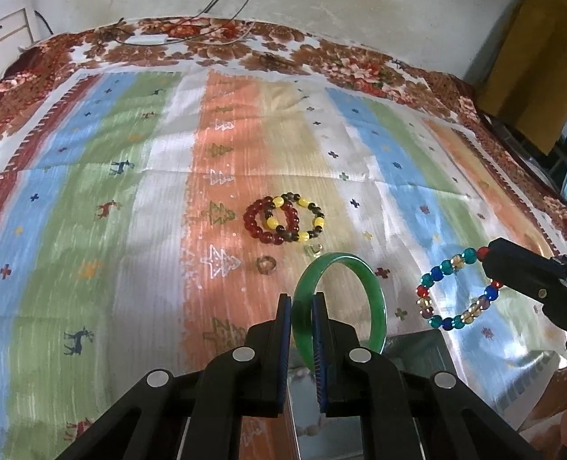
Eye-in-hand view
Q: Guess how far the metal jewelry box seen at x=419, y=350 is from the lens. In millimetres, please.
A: Roughly 207mm from the viewpoint.
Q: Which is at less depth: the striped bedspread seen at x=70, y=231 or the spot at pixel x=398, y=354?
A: It's the spot at pixel x=398, y=354.
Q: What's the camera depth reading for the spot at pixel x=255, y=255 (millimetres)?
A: 301mm, roughly.
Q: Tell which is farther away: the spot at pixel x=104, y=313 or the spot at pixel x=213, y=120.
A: The spot at pixel x=213, y=120, I'd say.
